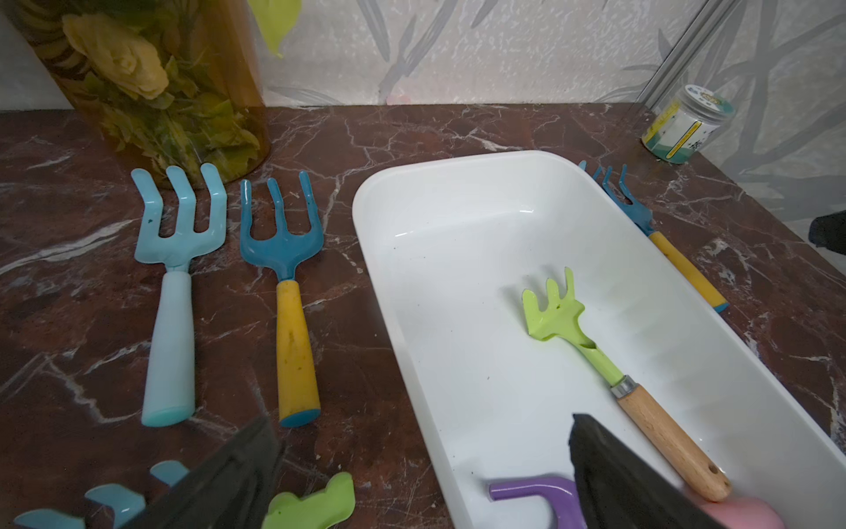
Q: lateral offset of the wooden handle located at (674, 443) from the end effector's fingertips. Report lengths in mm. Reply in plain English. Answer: Lining my fingers up with the wooden handle located at (674, 443) takes a sideways move of 190 mm to the right.
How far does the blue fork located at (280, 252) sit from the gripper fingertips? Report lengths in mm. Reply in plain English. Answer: The distance separating the blue fork located at (280, 252) from the fingertips is 218 mm.
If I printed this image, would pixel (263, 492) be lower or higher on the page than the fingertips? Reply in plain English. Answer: Pixel (263, 492) is lower in the image.
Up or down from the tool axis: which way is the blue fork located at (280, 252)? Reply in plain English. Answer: In the tool frame, the vertical direction toward the blue fork located at (280, 252) is down.
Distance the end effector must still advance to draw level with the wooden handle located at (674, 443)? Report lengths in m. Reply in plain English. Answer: The gripper's remaining advance to be level with the wooden handle located at (674, 443) is 0.078 m.
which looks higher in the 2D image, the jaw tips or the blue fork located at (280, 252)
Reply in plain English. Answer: In the 2D image, the blue fork located at (280, 252) appears higher than the jaw tips.
